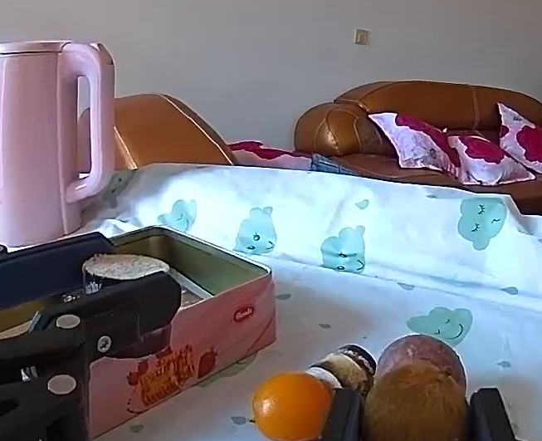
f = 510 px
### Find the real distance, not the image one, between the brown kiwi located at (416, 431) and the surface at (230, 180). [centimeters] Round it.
Approximately 45 centimeters.

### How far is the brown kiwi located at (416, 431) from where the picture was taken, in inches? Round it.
Approximately 4 inches.

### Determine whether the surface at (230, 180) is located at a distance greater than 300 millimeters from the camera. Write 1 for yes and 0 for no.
1

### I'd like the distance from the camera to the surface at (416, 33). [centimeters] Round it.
Approximately 289 centimeters.

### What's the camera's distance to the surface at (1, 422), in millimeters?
Approximately 89 millimeters.

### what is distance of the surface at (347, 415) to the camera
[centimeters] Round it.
Approximately 10 centimeters.

